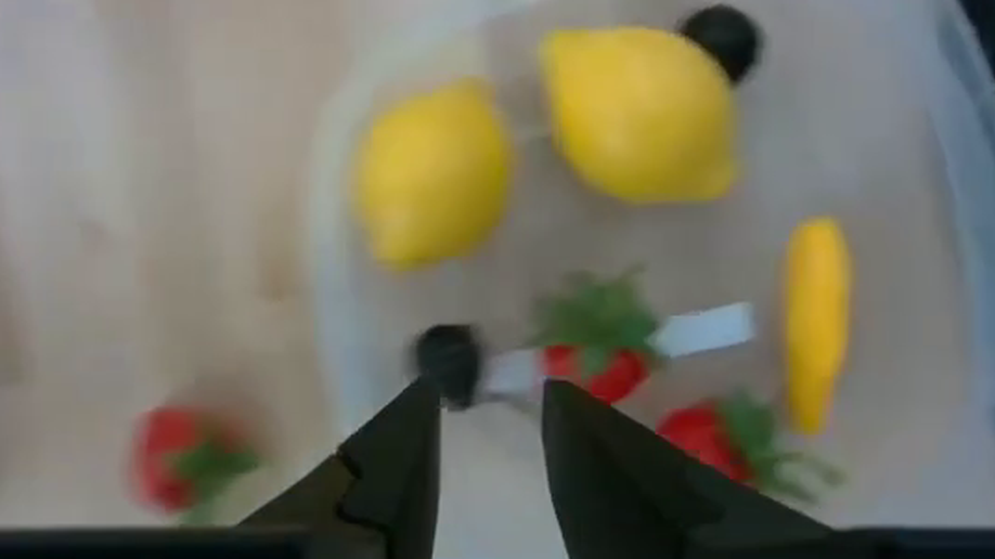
Is the tub at (x=953, y=182) less than 0.3 m from where the fingers end? Write 1 for yes and 0 for no.
=> 1
